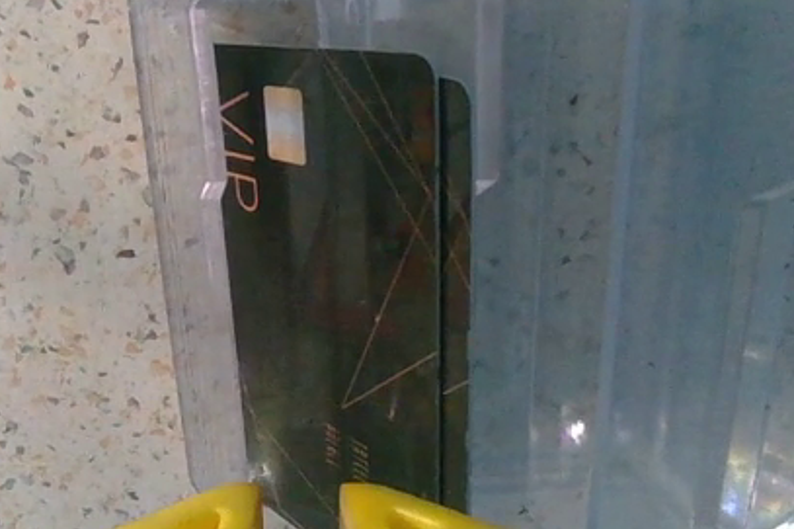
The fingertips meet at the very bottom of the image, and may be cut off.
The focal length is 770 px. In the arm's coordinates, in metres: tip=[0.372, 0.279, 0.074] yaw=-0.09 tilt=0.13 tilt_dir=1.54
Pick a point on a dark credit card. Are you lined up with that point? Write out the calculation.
Dark credit card: at (328, 375)
Spot straight below the gripper: (300, 413)
Error right in the image ≈ 0.003 m
Error up in the image ≈ 0.008 m
Image right, in the arm's axes = (cos(yaw), sin(yaw)) = (cos(-0.09), sin(-0.09)) = (0.996, -0.090)
Image up, in the arm's axes = (-sin(yaw), cos(yaw)) = (0.090, 0.996)
Move = error right × image right + error up × image up = 0.003 × (0.996, -0.090) + 0.008 × (0.090, 0.996) = (0.004, 0.008) m
New position = tip + move = (0.372, 0.279) + (0.004, 0.008) = (0.376, 0.287) m
Distance to move = √(0.004² + 0.008²) = 0.009 m
Lined up (within 0.02 m)? 0.009 < 0.02, so yes
